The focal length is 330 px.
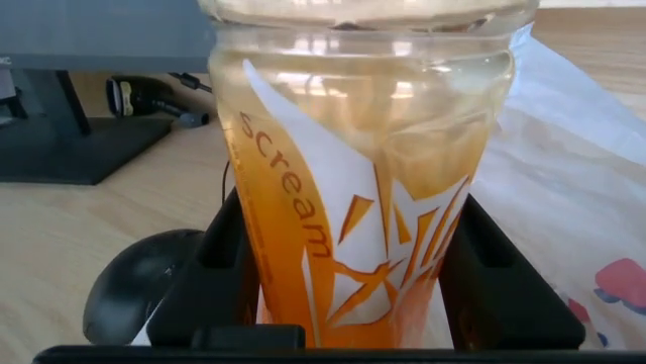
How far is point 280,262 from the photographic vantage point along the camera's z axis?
3.06 inches

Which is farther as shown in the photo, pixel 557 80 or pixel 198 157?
pixel 198 157

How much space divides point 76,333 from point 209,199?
15.2cm

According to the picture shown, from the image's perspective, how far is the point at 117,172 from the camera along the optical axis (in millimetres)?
368

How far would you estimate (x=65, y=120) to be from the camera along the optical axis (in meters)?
0.399

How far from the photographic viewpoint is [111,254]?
0.835 ft

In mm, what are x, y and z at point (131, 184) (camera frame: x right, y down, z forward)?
(-204, 2, 348)

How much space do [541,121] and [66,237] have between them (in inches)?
13.64

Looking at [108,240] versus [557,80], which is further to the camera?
[108,240]

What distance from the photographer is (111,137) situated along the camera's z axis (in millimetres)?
423

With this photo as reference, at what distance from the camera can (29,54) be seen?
332 mm

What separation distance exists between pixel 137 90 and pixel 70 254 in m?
0.318

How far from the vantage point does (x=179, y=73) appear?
32.9cm

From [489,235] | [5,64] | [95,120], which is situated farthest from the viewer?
[95,120]

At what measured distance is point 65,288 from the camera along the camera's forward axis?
8.86 inches

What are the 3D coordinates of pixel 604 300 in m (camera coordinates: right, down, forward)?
(0.152, 0.064, 0.179)

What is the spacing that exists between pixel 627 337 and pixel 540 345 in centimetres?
16.2
